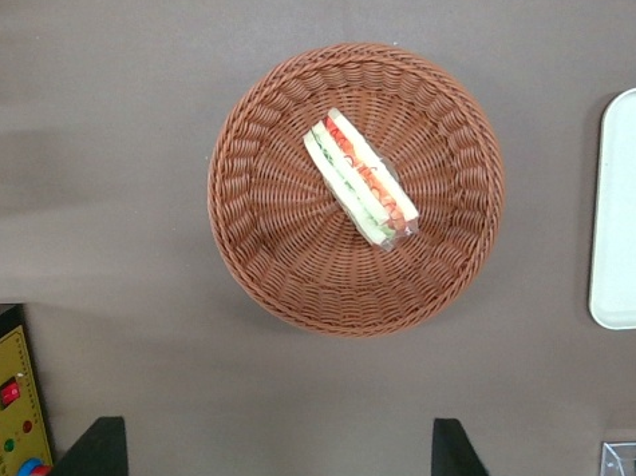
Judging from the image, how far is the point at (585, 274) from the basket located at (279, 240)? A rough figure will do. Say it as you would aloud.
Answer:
Three hundred forty-six millimetres
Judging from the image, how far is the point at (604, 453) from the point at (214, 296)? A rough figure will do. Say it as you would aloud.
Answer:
Five hundred fifteen millimetres
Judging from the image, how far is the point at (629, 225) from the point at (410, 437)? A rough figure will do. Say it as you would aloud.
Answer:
Three hundred fifty-four millimetres
